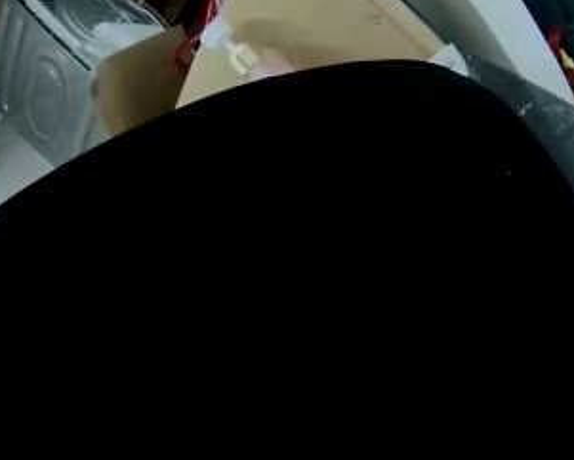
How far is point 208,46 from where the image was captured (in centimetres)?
31.4

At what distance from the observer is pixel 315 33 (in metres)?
0.31

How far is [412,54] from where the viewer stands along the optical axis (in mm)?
320

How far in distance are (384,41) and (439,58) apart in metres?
0.08

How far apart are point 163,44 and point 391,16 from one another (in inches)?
24.81

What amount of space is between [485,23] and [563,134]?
506 millimetres

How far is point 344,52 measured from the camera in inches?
12.93

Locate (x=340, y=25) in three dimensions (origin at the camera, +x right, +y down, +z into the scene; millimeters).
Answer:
(55, -258, 305)

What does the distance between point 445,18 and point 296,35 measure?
0.66 meters

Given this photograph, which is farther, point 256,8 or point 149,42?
point 149,42

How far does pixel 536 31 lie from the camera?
0.35 meters

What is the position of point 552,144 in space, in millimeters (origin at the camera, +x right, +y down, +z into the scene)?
(161, -48, 123)

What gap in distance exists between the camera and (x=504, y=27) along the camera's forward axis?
37.6cm

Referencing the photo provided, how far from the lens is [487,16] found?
0.38 m

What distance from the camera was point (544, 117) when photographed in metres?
0.13

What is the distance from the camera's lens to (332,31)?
311 mm

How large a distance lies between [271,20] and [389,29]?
0.16 metres

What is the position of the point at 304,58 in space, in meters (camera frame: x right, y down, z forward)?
(0.012, -0.221, 0.336)

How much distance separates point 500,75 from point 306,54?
0.24 metres
